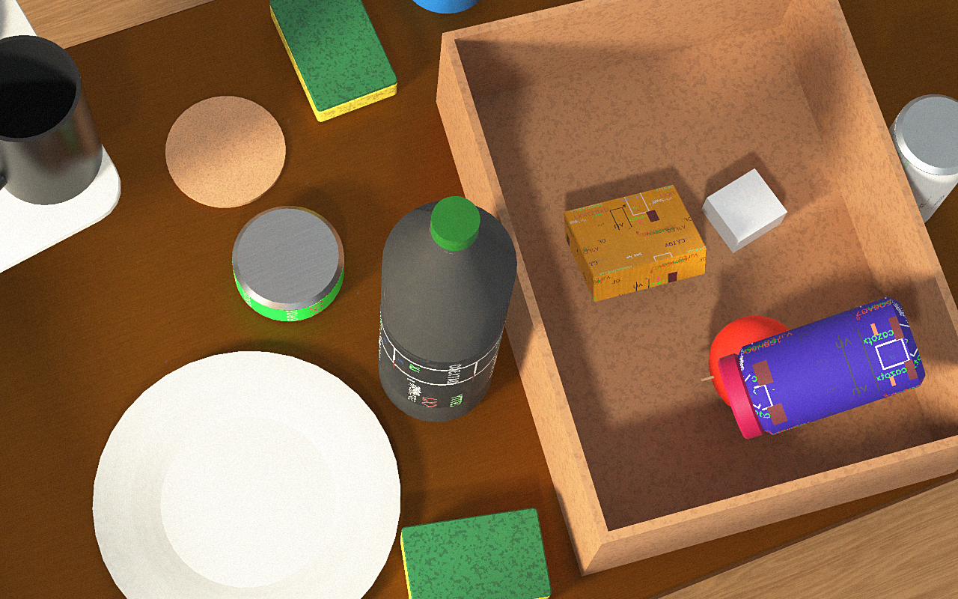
### Report the depth value at the can at (288, 263). Use a full sentence.
The estimated depth of the can at (288, 263) from the camera is 141 centimeters.

### Could you estimate how far the coaster at (225, 151) is from the camera? Use a full sentence.
The image puts the coaster at (225, 151) at a depth of 147 centimeters.

### please estimate depth for the plate at (247, 485)
Tell me briefly.
The plate at (247, 485) is at a depth of 139 centimeters.

